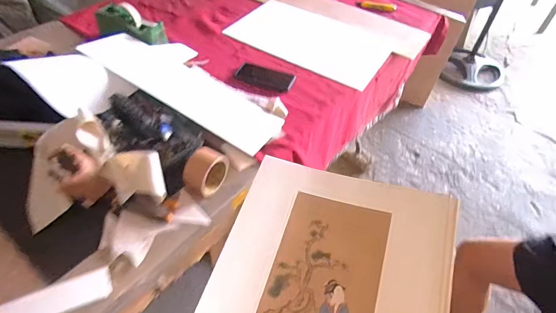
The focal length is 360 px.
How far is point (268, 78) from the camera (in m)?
1.032
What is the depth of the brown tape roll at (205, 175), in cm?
75.7
